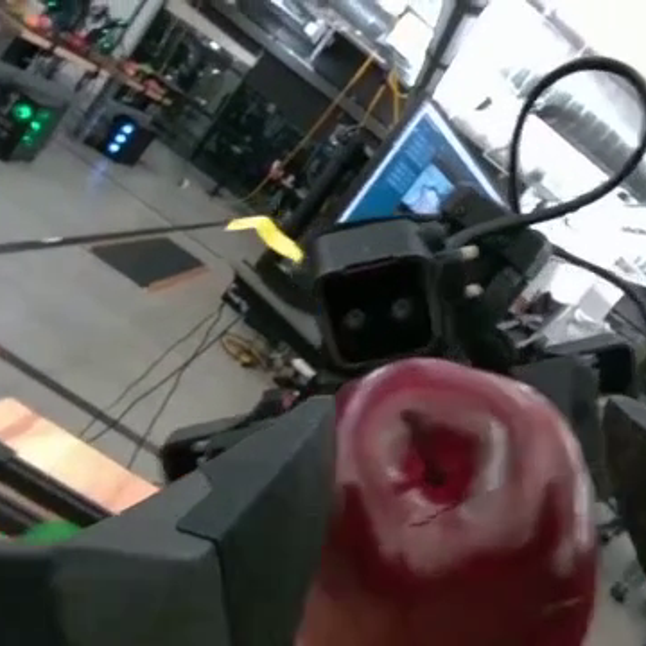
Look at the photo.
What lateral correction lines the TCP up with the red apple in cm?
0.1 left
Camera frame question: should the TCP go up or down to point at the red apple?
down
